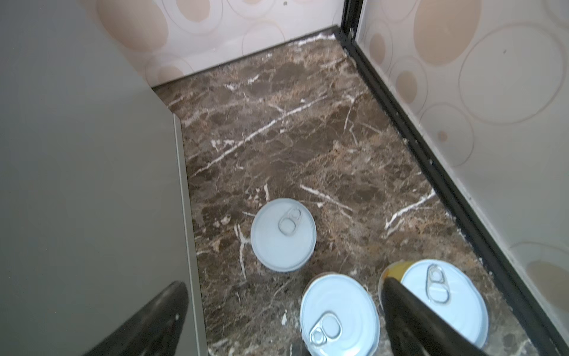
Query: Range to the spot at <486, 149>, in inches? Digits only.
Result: 10.9
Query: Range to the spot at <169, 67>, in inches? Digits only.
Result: 17.5
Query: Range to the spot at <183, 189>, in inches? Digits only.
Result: 12.6
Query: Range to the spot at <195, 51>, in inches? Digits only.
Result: 17.2
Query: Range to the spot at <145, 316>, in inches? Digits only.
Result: 2.7
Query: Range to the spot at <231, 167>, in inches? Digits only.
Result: 13.3
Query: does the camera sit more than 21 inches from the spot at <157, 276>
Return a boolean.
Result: false
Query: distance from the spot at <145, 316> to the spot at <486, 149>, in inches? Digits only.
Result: 15.7
